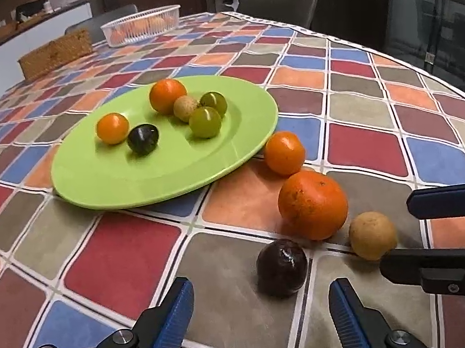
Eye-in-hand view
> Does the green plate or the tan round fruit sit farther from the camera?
The green plate
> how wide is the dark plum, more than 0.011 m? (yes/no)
Yes
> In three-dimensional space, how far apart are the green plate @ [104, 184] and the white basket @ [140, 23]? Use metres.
0.70 m
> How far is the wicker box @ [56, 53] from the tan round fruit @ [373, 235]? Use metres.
0.98 m
